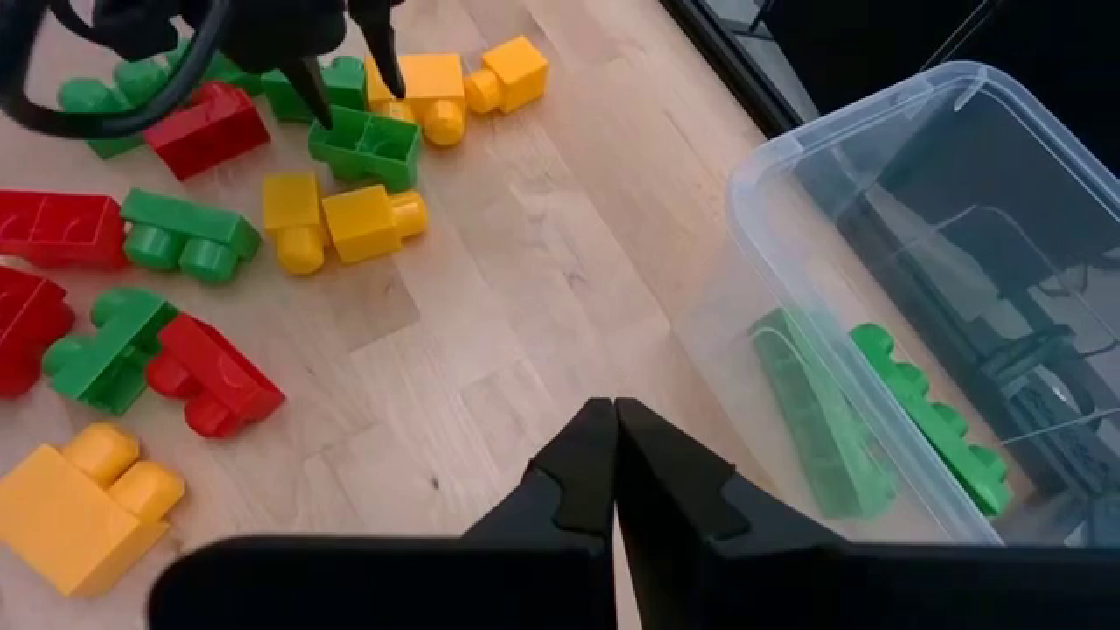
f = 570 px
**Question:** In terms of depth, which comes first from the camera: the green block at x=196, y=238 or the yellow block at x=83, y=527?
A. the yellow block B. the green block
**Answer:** A

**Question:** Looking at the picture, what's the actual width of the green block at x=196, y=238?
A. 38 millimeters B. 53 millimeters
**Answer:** A

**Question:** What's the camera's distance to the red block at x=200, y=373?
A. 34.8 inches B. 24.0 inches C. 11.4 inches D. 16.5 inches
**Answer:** C

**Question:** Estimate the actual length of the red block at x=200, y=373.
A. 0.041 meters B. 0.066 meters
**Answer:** B

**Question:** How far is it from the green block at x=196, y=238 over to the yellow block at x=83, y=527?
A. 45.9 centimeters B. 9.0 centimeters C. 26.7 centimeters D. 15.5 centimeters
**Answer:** D

